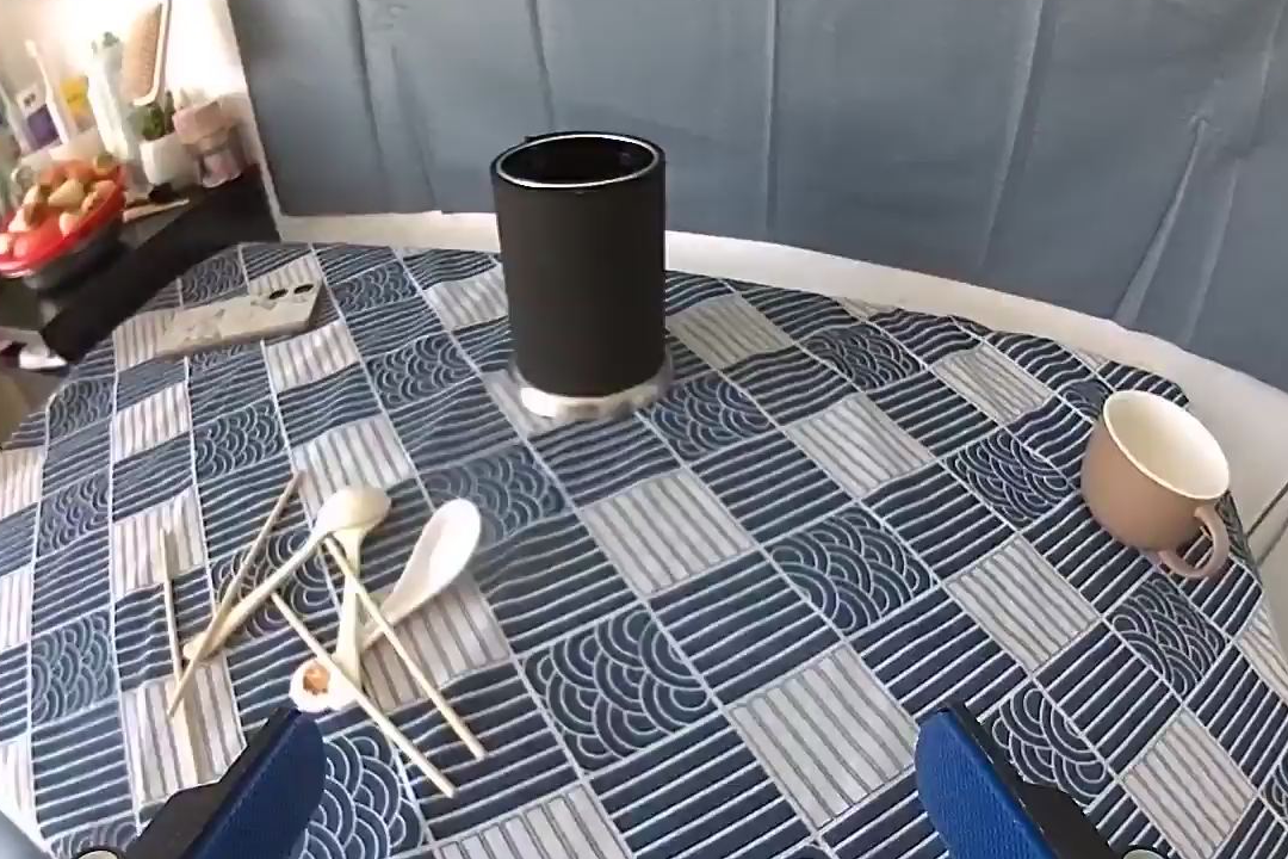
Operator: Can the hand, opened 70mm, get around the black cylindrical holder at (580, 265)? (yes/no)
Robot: no
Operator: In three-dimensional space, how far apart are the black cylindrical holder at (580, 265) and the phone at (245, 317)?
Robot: 36cm
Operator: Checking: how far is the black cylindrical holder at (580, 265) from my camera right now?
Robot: 41cm
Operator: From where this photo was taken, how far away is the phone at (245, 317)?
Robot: 59cm
